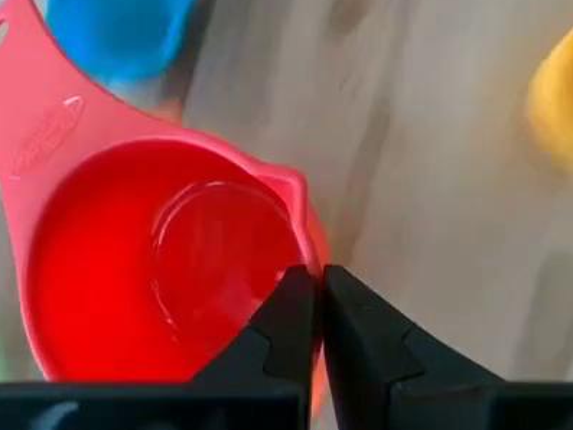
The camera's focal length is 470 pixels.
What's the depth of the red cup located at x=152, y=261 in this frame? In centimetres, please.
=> around 14.9 centimeters
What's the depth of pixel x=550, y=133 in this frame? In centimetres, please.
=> around 20.4 centimeters
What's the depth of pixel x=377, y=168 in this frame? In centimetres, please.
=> around 22.4 centimeters
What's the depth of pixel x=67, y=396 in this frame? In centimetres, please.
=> around 3.5 centimeters
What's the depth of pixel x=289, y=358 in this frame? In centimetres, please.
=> around 6.4 centimeters
